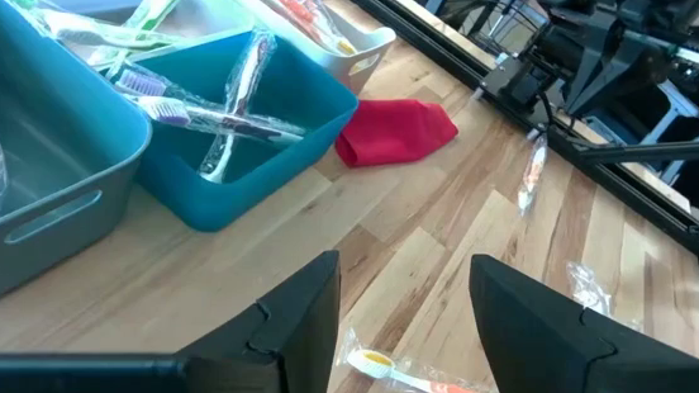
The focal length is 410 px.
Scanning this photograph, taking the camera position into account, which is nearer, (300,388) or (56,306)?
(300,388)

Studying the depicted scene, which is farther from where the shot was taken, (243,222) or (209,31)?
(209,31)

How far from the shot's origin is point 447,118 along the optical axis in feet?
1.753

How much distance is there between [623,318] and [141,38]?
543 mm

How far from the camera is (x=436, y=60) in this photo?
2.232 ft

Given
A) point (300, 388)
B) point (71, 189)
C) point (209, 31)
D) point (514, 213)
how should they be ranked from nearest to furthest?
point (300, 388), point (71, 189), point (209, 31), point (514, 213)

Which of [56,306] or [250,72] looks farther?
[250,72]

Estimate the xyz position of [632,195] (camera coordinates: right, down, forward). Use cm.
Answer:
(43.6, -0.1, 60.9)

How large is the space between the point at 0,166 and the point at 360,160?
0.281 meters

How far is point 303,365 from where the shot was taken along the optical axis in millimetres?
70

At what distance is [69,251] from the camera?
0.834 ft

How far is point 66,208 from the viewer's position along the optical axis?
0.226 meters

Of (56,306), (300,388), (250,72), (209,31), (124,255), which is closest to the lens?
(300,388)

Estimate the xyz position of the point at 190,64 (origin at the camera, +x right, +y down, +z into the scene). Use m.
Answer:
(-0.132, -0.110, 0.347)

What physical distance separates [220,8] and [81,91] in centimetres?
19.7

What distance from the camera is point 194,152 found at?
0.329m

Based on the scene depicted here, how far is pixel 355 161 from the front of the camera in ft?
1.379

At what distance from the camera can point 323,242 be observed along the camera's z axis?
1.138 ft

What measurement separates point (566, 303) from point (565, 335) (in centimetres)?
1.2

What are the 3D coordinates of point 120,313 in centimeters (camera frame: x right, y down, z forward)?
(-13.9, 7.1, 25.3)

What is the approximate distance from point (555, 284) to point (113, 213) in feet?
1.348

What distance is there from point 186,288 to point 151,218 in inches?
2.42

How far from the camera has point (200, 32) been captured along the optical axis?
440 mm
